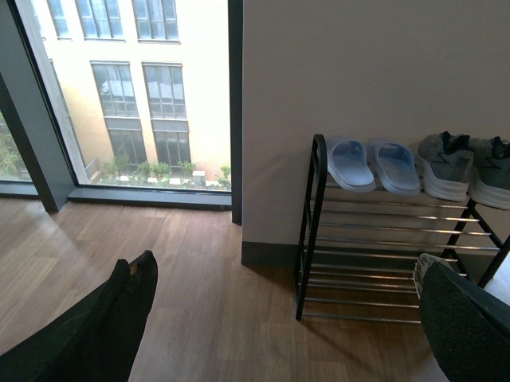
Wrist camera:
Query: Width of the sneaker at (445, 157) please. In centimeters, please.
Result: 11.4 cm
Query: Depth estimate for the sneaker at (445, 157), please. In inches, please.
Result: 25.8 in
